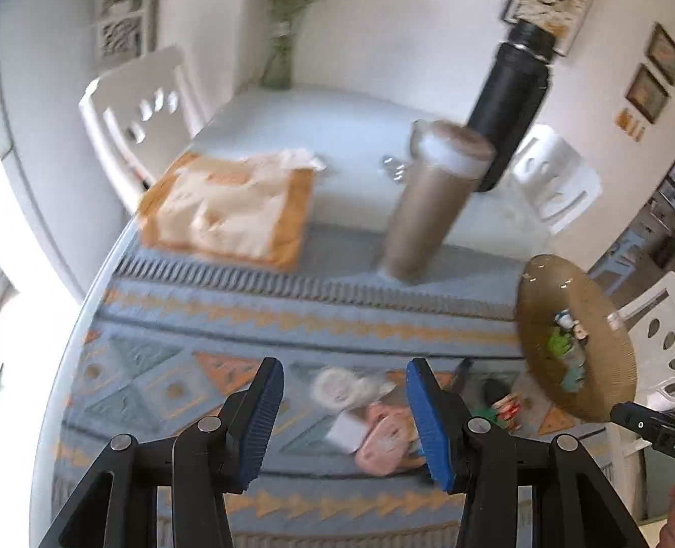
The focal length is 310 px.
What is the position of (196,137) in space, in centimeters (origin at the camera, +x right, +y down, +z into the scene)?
(-28.1, -27.6, 53.4)

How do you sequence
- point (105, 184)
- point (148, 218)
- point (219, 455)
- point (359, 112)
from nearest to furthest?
point (219, 455), point (148, 218), point (359, 112), point (105, 184)

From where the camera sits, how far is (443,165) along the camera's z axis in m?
0.260

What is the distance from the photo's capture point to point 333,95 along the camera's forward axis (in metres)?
0.819

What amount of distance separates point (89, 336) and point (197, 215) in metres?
0.182

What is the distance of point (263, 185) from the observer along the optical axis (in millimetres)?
319

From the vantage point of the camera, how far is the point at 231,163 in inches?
13.99

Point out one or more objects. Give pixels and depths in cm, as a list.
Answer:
- pink toy (386, 441): 23.1 cm
- tall brown canister (426, 211): 30.4 cm
- black flask (507, 100): 43.8 cm

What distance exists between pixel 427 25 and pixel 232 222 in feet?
2.786

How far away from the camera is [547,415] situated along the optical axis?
0.301 meters

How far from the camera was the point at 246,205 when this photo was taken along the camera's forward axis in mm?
312

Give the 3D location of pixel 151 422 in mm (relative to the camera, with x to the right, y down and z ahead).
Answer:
(-170, 133, 222)

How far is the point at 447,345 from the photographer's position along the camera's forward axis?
1.122 ft

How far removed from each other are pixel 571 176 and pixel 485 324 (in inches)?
23.62

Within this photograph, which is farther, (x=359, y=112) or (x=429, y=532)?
(x=359, y=112)

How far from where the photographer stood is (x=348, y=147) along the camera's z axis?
60.2 cm

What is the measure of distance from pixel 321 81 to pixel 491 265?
0.752 meters

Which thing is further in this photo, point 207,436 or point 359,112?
point 359,112
